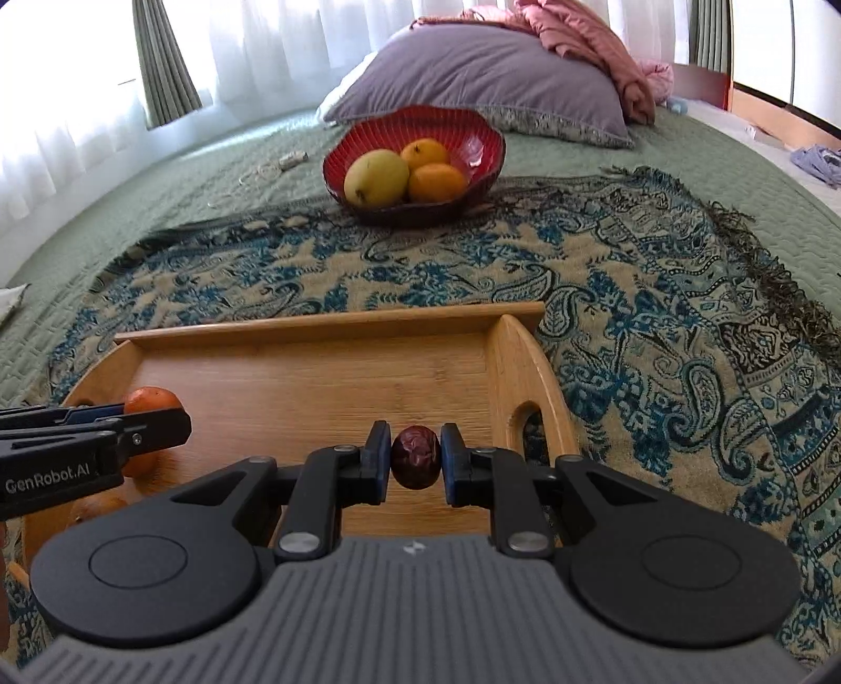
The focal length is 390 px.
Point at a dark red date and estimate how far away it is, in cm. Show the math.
Location: (416, 456)
Endpoints: (416, 425), (416, 490)
Span in the image = 490 - 425 = 65 px
True span ≈ 2.0 cm
Distance = focal length × true span / span in the image = 390 × 2.0 / 65 = 12.0 cm
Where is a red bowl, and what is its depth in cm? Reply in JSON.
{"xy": [473, 142], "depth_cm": 43.5}
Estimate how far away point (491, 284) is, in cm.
31.6
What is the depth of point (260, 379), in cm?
26.0
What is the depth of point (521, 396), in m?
0.201
